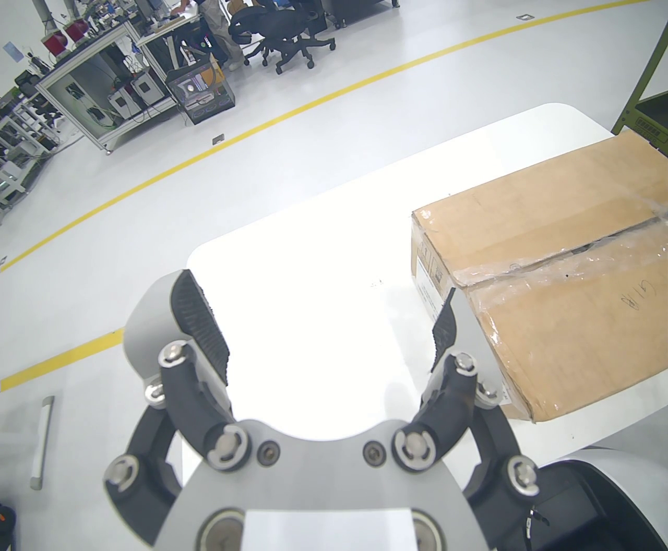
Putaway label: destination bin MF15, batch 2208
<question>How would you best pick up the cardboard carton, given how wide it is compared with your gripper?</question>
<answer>Use two arms, supporting it underneath</answer>
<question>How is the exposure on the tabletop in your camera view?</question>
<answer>It's overexposed, with much of the white surface washed out.</answer>
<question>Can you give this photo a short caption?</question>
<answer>Open gripper over a white table beside a taped carton</answer>
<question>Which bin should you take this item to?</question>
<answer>MF15</answer>
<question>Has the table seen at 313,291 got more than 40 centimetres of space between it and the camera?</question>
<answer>Yes.</answer>
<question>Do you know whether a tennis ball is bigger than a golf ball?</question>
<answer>Yes, a tennis ball is bigger than a golf ball.</answer>
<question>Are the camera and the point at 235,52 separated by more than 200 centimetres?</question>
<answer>Yes.</answer>
